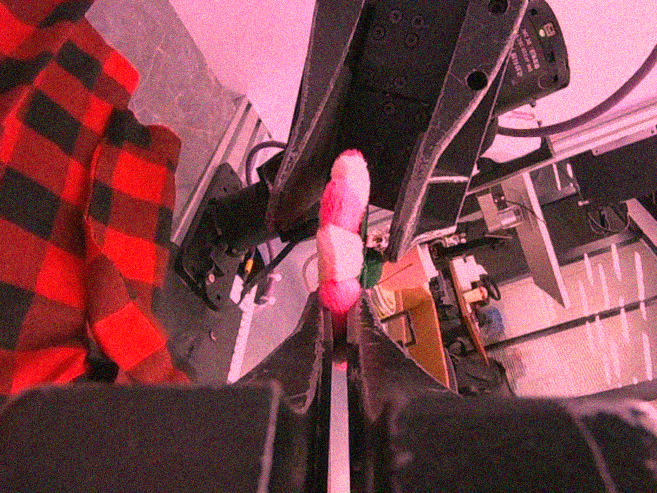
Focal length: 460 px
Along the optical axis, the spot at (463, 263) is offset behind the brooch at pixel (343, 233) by 134.8 inches.
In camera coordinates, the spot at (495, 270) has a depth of 161.0 inches.
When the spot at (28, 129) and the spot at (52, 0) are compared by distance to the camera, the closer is the spot at (28, 129).
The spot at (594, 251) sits 166.0 inches from the camera.
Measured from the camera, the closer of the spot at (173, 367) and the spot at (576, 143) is the spot at (173, 367).
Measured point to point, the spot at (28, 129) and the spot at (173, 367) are 7.6 inches apart.
